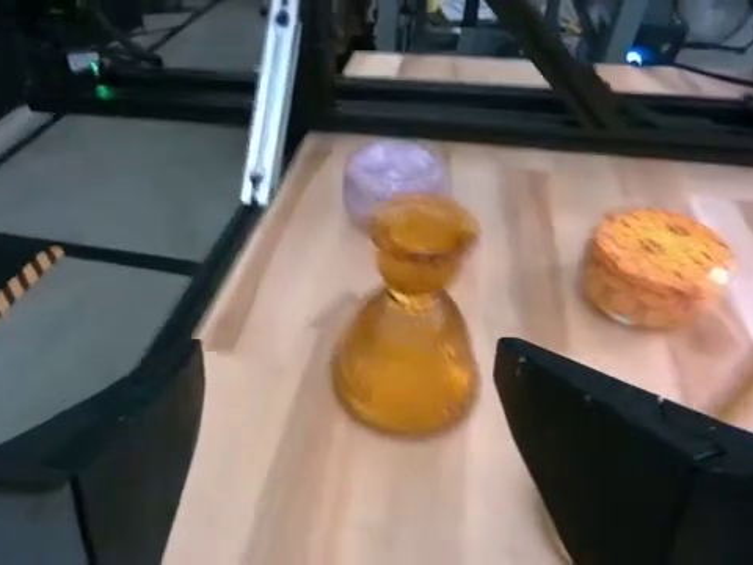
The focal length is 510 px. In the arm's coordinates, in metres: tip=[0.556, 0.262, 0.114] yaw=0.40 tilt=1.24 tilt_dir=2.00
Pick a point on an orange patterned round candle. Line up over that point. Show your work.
Orange patterned round candle: pixel (656, 272)
Where the gripper would land: below the picture
Gap right in the picture ≈ 0.142 m
Gap up in the picture ≈ 0.109 m
Picture right, in the arm's axes = (cos(yaw), sin(yaw)) = (cos(0.40), sin(0.40)) = (0.921, 0.389)
Picture up, in the arm's axes = (-sin(yaw), cos(yaw)) = (-0.389, 0.921)
Move = gap right × picture right + gap up × picture up = 0.142 × (0.921, 0.389) + 0.109 × (-0.389, 0.921) = (0.088, 0.156) m
Goal = tip + move = (0.556, 0.262) + (0.088, 0.156) = (0.644, 0.418) m
Length of the move = √(0.088² + 0.156²) = 0.179 m
Lined up to begin with (within 0.02 m)? 0.179 ≥ 0.02, so no
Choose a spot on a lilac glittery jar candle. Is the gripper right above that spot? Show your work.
Lilac glittery jar candle: pixel (396, 167)
Where the gripper would land: below the picture
Gap right in the picture ≈ 0.034 m
Gap up in the picture ≈ 0.209 m
Picture right, in the arm's axes = (cos(yaw), sin(yaw)) = (cos(0.40), sin(0.40)) = (0.921, 0.389)
Picture up, in the arm's axes = (-sin(yaw), cos(yaw)) = (-0.389, 0.921)
Move = gap right × picture right + gap up × picture up = 0.034 × (0.921, 0.389) + 0.209 × (-0.389, 0.921) = (-0.050, 0.206) m
Goal = tip + move = (0.556, 0.262) + (-0.050, 0.206) = (0.506, 0.468) m
Length of the move = √((-0.050)² + 0.206²) = 0.212 m
Lined up (within 0.02 m)? 0.212 ≥ 0.02, so no
